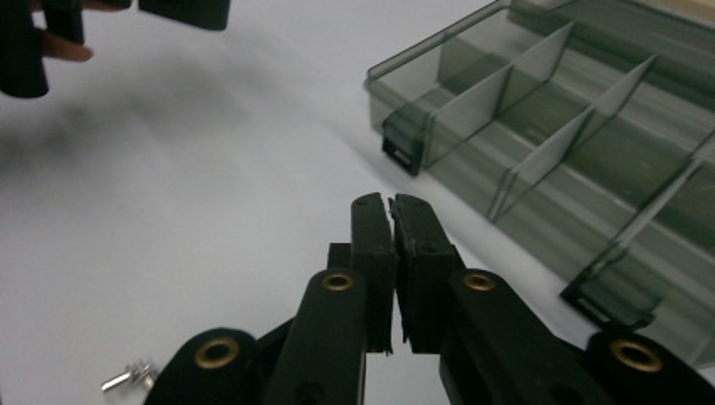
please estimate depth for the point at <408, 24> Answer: about 30.7cm
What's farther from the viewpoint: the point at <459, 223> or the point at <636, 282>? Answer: the point at <459, 223>
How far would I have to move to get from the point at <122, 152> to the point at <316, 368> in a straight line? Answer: about 24.1cm
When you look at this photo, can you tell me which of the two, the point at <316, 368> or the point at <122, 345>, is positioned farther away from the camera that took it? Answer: the point at <122, 345>
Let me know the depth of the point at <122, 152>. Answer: about 23.5cm
